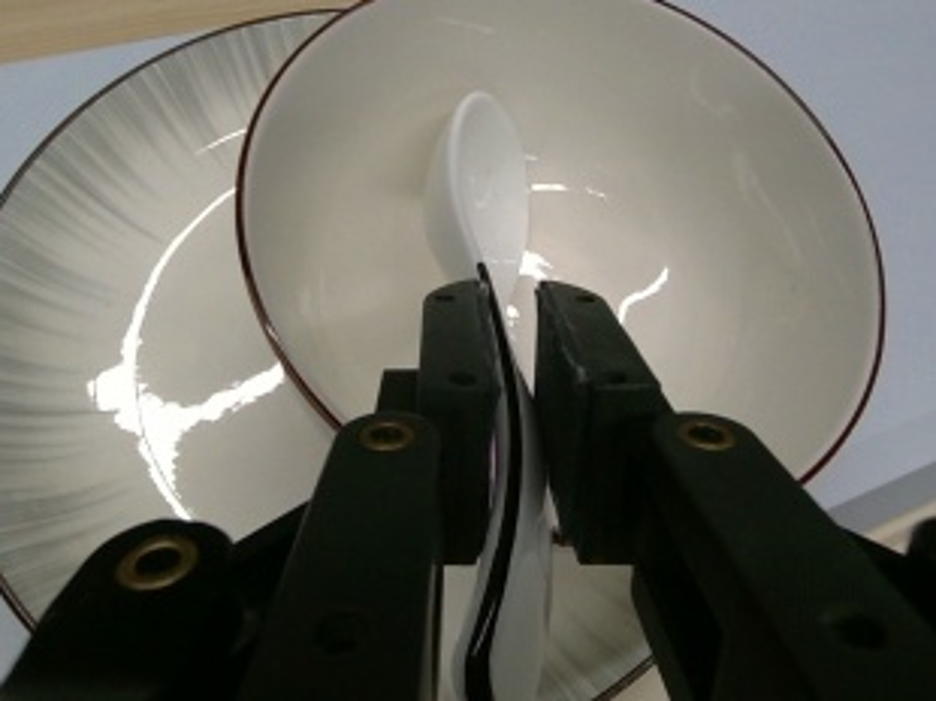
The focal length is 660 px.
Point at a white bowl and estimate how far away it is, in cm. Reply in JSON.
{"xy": [608, 80], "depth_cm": 14.7}
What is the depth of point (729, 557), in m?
0.056
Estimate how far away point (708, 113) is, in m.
0.141
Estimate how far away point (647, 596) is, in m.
0.076
